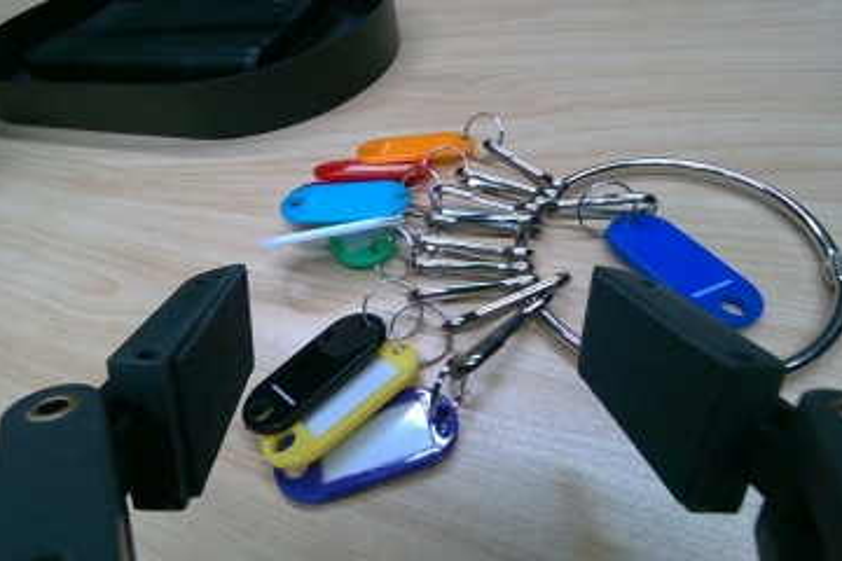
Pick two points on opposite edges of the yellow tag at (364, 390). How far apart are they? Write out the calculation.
True size ~ 4.6 cm
Endpoints: (273, 462), (414, 351)
Size in the image = sqrt((414 - 273)**2 + (462 - 351)**2) = 179 px
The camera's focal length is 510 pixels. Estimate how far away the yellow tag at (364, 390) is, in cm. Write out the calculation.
Distance from the camera = focal length * true size / size in the image = 510 * 4.6 / 179 = 13.1 cm
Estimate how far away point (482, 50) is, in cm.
25.8
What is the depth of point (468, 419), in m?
0.13
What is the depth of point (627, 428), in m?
0.09
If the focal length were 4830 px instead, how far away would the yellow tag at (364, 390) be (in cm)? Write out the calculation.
Distance from the camera = focal length * true size / size in the image = 4830 * 4.6 / 179 = 124.1 cm
